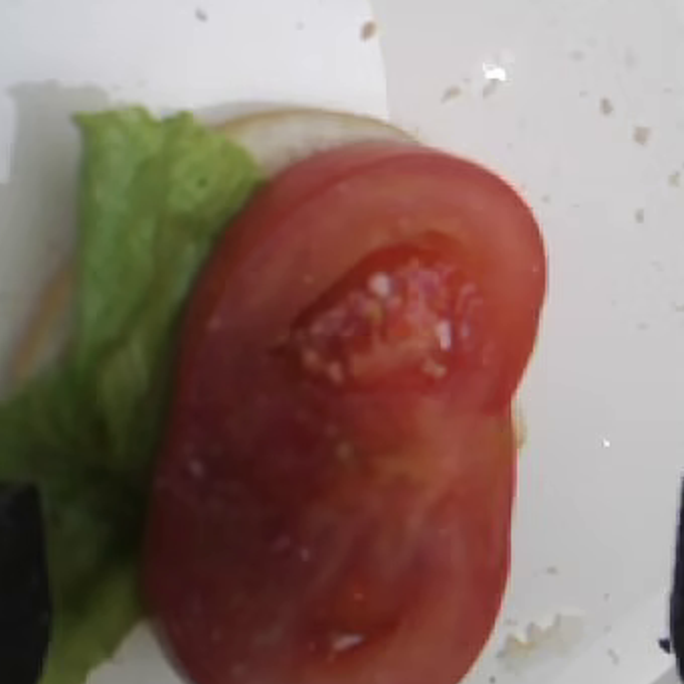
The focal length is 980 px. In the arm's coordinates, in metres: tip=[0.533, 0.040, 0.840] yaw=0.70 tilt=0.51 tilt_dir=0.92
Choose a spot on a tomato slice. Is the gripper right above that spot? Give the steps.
Tomato slice: at (328, 538)
Going straight down, the gripper lands at: (288, 484)
Offset right in the picture: about 0.006 m
Offset up in the picture: about -0.009 m
Picture right, in the arm's axes = (cos(yaw), sin(yaw)) = (cos(0.70), sin(0.70)) = (0.765, 0.644)
Picture up, in the arm's axes = (-sin(yaw), cos(yaw)) = (-0.644, 0.765)
Move = offset right * picture right + offset up * picture up = 0.006 * (0.765, 0.644) + (-0.009) * (-0.644, 0.765) = (0.010, -0.003) m
Target = tip + move = (0.533, 0.040) + (0.010, -0.003) = (0.543, 0.037) m
Length of the move = sqrt(0.010^2 + (-0.003)^2) = 0.010 m
Lined up (within 0.02 m)? 0.010 < 0.02, so yes
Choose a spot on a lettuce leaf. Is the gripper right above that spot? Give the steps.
Lettuce leaf: at (163, 182)
Going straight down, the gripper lands at: (288, 484)
Offset right in the picture: about -0.015 m
Offset up in the picture: about 0.044 m
Picture right, in the arm's axes = (cos(yaw), sin(yaw)) = (cos(0.70), sin(0.70)) = (0.765, 0.644)
Picture up, in the arm's axes = (-sin(yaw), cos(yaw)) = (-0.644, 0.765)
Move = offset right * picture right + offset up * picture up = -0.015 * (0.765, 0.644) + 0.044 * (-0.644, 0.765) = (-0.040, 0.024) m
Target = tip + move = (0.533, 0.040) + (-0.040, 0.024) = (0.493, 0.064) m
Length of the move = sqrt((-0.040)^2 + 0.024^2) = 0.047 m
Lined up (within 0.02 m)? 0.047 >= 0.02, so no
